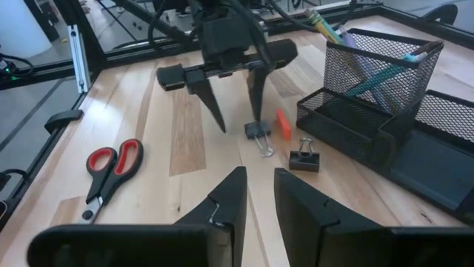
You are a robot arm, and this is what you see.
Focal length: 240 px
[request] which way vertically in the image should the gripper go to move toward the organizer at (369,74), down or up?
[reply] Up
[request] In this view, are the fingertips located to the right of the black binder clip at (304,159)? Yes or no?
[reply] No
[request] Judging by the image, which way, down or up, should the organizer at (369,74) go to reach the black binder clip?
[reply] Down
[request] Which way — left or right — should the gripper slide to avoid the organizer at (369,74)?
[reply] Left
